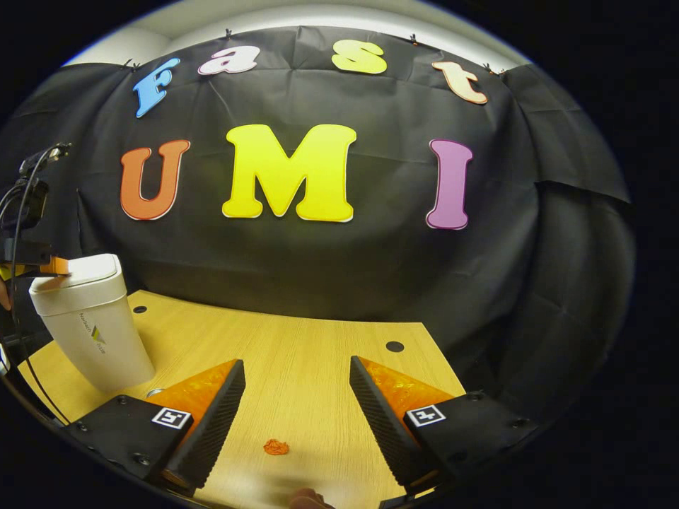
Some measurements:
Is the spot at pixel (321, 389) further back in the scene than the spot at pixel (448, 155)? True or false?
False.
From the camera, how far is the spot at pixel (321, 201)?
59.4 cm.
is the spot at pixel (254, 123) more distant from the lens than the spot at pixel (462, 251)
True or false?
False.
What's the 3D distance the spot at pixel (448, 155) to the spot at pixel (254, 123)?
58.6 cm.
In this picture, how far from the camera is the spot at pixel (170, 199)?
56.0 cm.
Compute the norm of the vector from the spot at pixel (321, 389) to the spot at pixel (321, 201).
52.5 cm.
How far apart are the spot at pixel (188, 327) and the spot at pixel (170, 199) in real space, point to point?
47.2 cm.
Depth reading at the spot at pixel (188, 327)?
54.2 cm.
